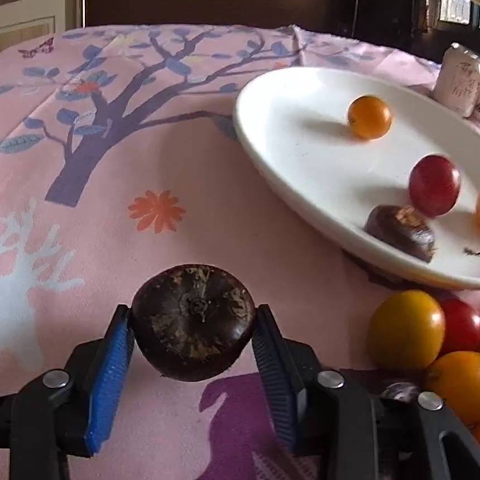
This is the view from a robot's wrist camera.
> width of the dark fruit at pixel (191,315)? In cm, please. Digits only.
4.0
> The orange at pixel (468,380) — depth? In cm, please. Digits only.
9.5
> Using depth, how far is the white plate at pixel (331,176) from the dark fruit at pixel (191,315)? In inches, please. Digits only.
6.3
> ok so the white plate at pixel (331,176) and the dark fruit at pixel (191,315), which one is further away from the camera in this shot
white plate
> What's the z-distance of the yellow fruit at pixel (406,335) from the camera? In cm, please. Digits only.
11.3
